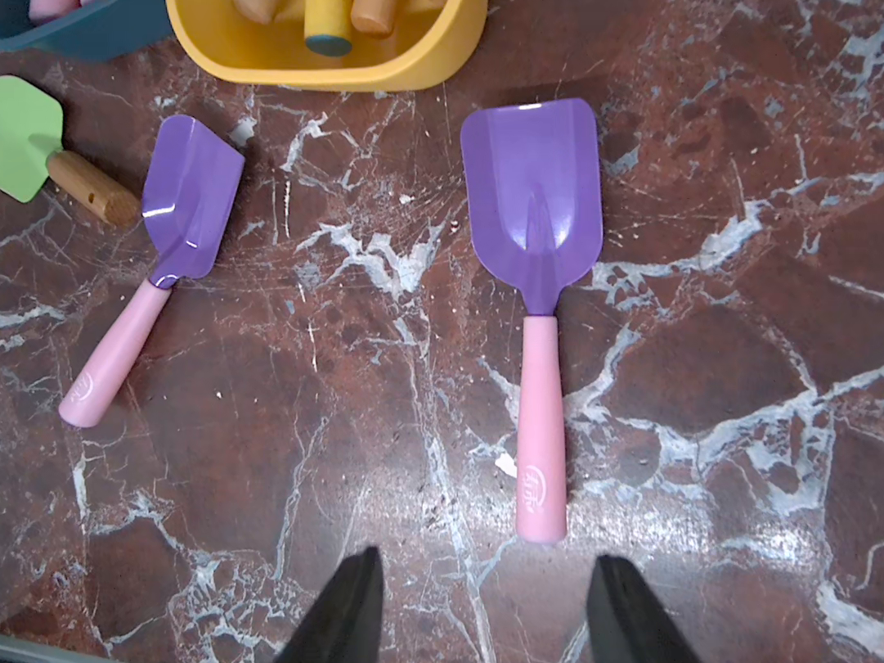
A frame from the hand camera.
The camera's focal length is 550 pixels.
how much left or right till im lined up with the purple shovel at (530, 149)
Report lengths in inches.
0.9in right
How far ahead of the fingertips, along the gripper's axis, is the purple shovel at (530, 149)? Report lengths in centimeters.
21.1cm
